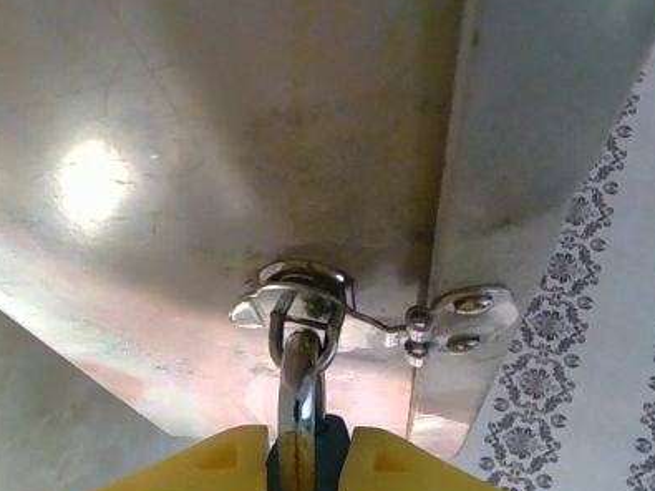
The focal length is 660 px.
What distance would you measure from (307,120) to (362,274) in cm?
2.7

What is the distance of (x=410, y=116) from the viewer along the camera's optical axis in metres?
0.06

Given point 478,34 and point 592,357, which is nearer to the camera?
point 478,34

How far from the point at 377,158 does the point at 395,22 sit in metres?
0.02

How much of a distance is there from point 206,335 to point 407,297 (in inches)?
1.68

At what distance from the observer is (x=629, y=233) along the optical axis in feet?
2.17

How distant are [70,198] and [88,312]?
38 millimetres

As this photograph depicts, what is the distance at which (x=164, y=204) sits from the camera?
7.8cm

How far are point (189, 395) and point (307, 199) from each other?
3.44 inches

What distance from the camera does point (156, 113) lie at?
0.06 meters

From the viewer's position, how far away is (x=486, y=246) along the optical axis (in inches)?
2.92

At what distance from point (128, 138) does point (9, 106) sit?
0.043 feet

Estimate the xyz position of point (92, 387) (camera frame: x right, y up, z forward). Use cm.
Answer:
(-8.5, -5.1, 23.3)

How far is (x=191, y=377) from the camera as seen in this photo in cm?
13.4

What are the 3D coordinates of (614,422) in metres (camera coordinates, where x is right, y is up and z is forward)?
(0.276, -0.170, 0.644)

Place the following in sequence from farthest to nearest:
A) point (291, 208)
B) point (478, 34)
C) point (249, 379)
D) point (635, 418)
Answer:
point (635, 418) > point (249, 379) > point (291, 208) > point (478, 34)

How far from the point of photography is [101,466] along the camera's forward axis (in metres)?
0.25

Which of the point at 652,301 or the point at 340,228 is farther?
the point at 652,301

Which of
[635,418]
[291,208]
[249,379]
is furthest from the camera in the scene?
[635,418]

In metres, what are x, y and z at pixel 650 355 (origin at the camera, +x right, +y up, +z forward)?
(0.312, -0.106, 0.645)

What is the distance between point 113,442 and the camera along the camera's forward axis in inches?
10.18

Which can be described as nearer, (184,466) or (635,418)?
(184,466)

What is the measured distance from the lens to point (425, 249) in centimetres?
7.6
